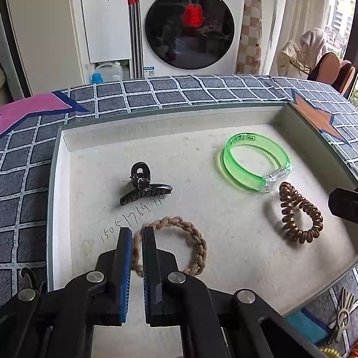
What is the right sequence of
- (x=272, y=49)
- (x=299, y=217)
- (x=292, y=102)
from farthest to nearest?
(x=272, y=49), (x=292, y=102), (x=299, y=217)

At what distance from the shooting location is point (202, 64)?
46.05 inches

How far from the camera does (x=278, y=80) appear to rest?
1.322 feet

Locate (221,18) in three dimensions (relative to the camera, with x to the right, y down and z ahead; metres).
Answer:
(0.277, -0.864, 0.971)

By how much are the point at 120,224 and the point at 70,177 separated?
0.247ft

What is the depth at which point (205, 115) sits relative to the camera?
24.7cm

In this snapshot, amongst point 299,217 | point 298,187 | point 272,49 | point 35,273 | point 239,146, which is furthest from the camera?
point 272,49

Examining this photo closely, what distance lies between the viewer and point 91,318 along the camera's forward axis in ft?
0.18

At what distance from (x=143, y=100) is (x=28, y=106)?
7.49 inches

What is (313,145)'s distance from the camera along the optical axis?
24.5 centimetres

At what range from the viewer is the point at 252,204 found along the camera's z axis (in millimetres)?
198

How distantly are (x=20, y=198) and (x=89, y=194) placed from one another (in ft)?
0.25

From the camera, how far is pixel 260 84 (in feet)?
1.25

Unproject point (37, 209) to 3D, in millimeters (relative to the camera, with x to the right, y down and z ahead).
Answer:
(-129, 29, 173)

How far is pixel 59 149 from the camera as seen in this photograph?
185 millimetres

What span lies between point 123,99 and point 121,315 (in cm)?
29.7

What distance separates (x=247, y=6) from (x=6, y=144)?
139.5 centimetres

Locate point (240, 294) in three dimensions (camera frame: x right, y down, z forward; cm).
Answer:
(2.2, 3.9, 6.7)

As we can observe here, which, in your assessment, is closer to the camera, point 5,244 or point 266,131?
point 5,244

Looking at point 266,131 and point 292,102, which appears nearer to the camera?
point 266,131

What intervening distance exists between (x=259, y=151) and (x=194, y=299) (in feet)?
0.71

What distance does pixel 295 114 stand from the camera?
0.868 ft

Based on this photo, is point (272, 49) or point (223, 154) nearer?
point (223, 154)
